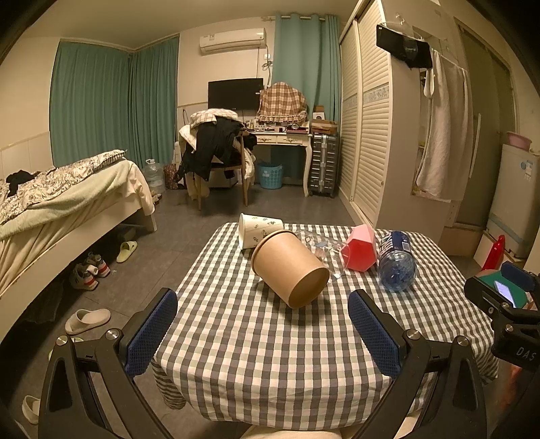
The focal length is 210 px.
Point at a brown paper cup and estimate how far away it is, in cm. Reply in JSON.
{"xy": [291, 270], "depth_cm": 25.9}
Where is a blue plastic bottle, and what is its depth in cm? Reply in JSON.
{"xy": [396, 259], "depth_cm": 28.5}
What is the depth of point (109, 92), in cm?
195.7
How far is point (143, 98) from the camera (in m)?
2.475
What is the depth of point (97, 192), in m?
0.870
